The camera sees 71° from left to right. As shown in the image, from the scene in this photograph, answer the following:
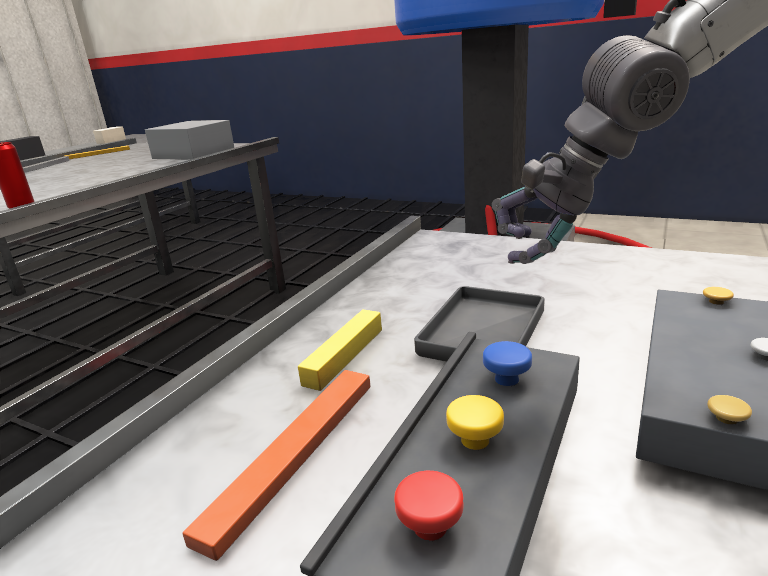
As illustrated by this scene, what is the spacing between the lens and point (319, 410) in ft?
1.883

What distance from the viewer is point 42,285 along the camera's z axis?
3.186 meters

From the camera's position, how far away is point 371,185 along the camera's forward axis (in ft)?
14.485

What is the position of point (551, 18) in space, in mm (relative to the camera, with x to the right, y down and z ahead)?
(641, -1032, 2048)

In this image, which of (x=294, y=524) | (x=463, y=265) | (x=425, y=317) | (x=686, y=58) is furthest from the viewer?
(x=463, y=265)

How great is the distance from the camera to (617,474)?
1.580ft

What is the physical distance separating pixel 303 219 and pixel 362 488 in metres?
3.731

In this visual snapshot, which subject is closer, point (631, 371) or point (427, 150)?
point (631, 371)

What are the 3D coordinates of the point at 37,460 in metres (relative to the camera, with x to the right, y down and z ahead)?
(-1.115, 0.555, 1.722)

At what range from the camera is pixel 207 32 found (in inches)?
180.54

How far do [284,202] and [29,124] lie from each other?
2.442 metres

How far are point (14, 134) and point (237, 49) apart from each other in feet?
6.920

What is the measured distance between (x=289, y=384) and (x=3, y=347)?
8.074 feet

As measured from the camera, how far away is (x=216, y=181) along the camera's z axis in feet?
17.052

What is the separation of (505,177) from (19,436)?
2.224 metres

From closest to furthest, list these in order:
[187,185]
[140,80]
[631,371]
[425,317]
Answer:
[631,371], [425,317], [187,185], [140,80]

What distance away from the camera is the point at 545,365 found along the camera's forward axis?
22.08 inches

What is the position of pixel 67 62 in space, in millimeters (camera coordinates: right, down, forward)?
(-2954, -2105, 4994)

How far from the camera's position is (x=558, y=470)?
49.2 cm

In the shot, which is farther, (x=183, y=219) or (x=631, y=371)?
(x=183, y=219)

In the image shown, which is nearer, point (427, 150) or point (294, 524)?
point (294, 524)

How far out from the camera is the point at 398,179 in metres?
4.278

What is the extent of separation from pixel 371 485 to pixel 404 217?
11.556ft
